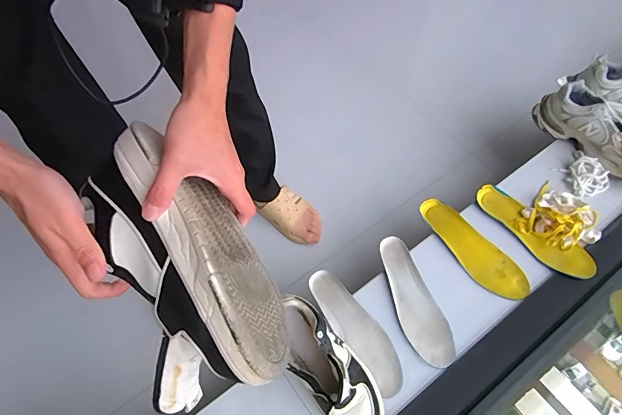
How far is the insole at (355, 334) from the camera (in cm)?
76.8
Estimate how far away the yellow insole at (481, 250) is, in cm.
84.8
